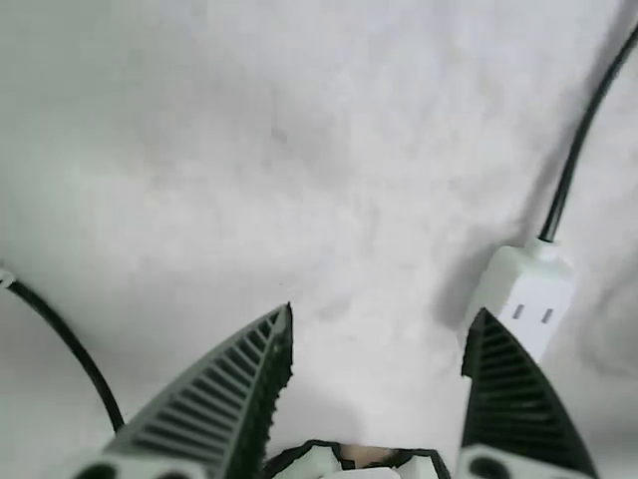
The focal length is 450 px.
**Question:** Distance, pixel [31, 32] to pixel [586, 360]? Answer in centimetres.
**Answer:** I'd say 25.6 centimetres.

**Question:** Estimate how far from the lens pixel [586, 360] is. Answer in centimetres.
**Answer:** Estimated at 21.3 centimetres.

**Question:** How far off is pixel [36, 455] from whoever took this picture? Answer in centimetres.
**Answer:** Roughly 23.8 centimetres.

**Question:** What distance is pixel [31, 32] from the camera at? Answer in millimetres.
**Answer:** That's 135 millimetres.

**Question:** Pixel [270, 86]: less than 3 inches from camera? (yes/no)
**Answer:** no

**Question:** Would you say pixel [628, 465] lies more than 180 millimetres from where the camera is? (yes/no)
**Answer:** yes

